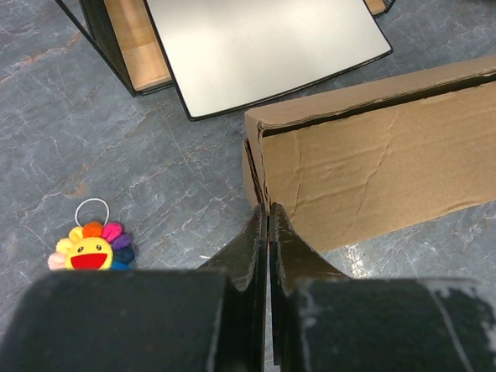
How far would my fingertips travel in a straight line to get to the box at (403, 163), in centimetres? Roughly is fine. Number only. Answer: 7
